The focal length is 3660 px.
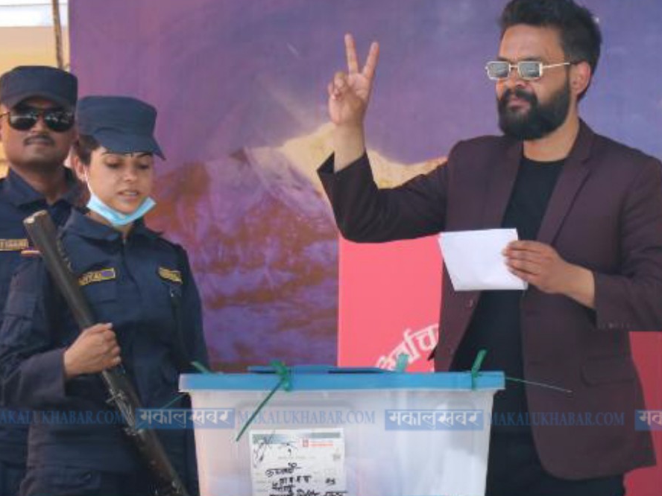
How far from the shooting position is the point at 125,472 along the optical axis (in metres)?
7.77

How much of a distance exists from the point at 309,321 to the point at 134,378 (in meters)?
3.03

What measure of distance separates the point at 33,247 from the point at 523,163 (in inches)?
43.3

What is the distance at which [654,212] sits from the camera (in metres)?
7.82

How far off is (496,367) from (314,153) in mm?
3084

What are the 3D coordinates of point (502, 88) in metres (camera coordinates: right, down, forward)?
(0.38, -0.35, 8.05)

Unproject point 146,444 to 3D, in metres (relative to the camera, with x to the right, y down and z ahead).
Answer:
(-0.39, 0.41, 7.66)

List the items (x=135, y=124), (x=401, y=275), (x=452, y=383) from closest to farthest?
(x=452, y=383), (x=135, y=124), (x=401, y=275)

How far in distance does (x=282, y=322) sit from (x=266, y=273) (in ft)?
0.50

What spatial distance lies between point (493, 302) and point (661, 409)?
6.99ft

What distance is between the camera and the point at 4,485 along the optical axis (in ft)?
29.2

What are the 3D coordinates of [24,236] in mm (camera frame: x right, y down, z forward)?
(-769, -29, 9165)

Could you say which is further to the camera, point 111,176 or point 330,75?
point 330,75

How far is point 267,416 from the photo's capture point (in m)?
6.80

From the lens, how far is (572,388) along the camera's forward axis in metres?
7.71

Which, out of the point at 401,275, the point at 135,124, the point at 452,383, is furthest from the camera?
the point at 401,275

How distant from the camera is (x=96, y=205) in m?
7.96

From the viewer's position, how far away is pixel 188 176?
1088 centimetres

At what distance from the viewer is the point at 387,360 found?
9905 millimetres

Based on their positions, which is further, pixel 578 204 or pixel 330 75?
pixel 330 75

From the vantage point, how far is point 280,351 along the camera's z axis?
35.6 ft

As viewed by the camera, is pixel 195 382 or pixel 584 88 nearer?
pixel 195 382

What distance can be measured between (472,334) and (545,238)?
0.26m
